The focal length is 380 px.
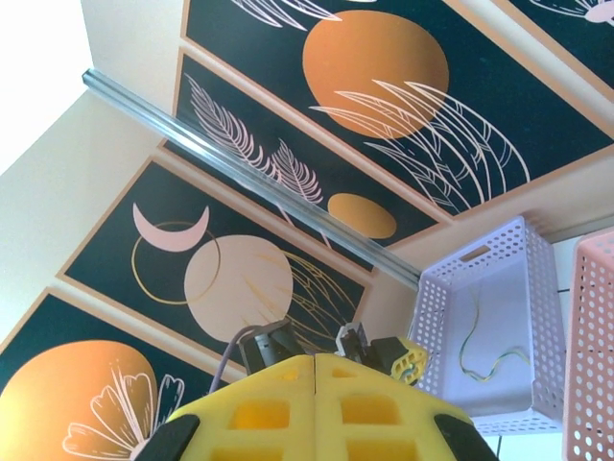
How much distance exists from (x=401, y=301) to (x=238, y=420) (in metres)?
0.997

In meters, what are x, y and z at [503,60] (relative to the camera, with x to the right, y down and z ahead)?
(0.248, -0.218, 0.473)

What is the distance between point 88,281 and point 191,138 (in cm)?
38.8

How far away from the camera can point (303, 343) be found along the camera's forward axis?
88.8 centimetres

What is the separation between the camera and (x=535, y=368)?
47.8 centimetres

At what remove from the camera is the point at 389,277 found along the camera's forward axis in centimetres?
102.7

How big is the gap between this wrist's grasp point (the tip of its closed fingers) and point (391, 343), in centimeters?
41.5

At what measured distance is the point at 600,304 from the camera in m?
0.480

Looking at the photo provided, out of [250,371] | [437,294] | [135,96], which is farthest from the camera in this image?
[135,96]

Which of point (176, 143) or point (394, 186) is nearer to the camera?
point (394, 186)

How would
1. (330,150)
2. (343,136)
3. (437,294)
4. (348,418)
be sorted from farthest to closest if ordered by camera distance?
(437,294)
(330,150)
(343,136)
(348,418)

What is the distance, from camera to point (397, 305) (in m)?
1.012

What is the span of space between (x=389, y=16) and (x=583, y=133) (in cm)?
30.7

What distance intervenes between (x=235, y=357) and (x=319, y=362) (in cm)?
79.1

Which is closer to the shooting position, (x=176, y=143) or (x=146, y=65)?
(x=146, y=65)

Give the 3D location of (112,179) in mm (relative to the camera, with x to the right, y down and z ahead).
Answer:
(-424, -121, 824)

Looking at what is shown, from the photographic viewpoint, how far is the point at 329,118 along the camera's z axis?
684 mm

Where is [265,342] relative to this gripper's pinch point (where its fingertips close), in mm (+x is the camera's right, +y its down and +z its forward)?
(-51, 92, 350)

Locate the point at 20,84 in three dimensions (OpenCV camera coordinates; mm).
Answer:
(-536, -280, 703)

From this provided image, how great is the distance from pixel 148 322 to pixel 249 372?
417 mm

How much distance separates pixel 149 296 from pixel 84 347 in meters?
0.147

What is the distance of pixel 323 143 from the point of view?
74.9cm

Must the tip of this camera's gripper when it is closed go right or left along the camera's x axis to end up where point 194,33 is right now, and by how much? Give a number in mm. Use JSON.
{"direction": "left", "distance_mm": 194}

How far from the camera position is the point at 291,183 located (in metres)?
0.922

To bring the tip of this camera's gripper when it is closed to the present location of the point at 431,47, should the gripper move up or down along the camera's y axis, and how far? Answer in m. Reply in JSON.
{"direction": "up", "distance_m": 0.281}

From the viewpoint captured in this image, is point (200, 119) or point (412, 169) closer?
point (412, 169)

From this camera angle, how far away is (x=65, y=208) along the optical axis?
0.773 meters
